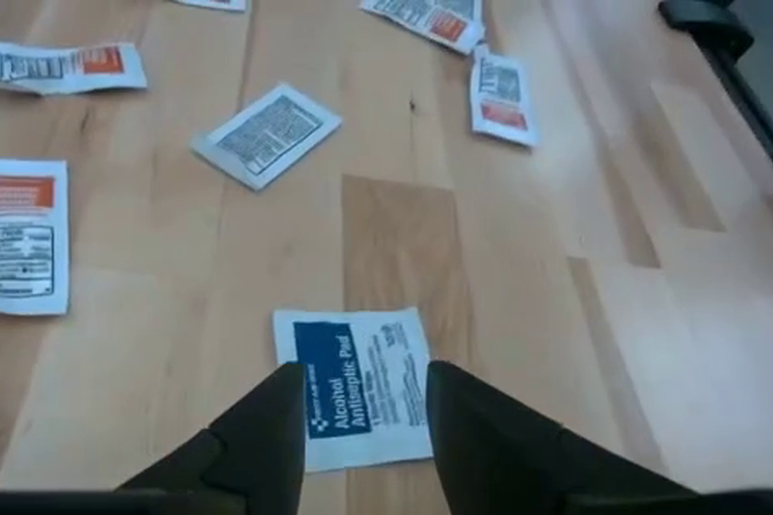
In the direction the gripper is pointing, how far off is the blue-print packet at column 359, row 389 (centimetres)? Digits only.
4.2
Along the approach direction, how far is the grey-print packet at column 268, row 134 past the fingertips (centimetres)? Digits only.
12.0
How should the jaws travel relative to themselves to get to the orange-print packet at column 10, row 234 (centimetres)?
10.6 left, then 1.8 up, then 6.1 forward
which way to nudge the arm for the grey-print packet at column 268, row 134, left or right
left
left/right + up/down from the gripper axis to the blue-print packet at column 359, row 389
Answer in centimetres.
0.1 right, then 2.4 down
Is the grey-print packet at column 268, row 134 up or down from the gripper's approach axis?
up
